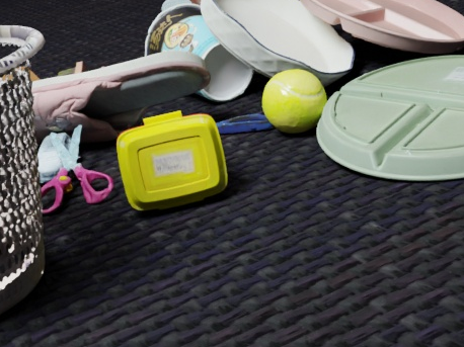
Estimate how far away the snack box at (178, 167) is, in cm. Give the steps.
Edge pixels: (119, 171), (223, 148)
Physical span across the view ≈ 9.6 cm
Apparent span = √((223 − 119)² + (171 − 148)²) = 107 px
Focal length ≈ 930 px
Distance = focal length × physical span / apparent span = 930 × 9.6 / 107 = 83.4 cm
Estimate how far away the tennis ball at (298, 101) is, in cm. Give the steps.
Edge pixels: (261, 99), (327, 100)
Physical span across the view ≈ 6.7 cm
Apparent span = √((327 − 261)² + (100 − 99)²) = 66 px
Distance = focal length × physical span / apparent span = 930 × 6.7 / 66 = 94.4 cm
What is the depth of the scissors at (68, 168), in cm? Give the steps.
Edge pixels: (78, 125), (96, 203)
Physical span across the view ≈ 7.9 cm
Apparent span = √((96 − 78)² + (203 − 125)²) = 80 px
Distance = focal length × physical span / apparent span = 930 × 7.9 / 80 = 91.8 cm
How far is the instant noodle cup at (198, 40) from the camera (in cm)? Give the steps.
Edge pixels: (155, 16), (248, 87)
Physical span across the view ≈ 14.2 cm
Apparent span = √((248 − 155)² + (87 − 16)²) = 117 px
Distance = focal length × physical span / apparent span = 930 × 14.2 / 117 = 112.9 cm
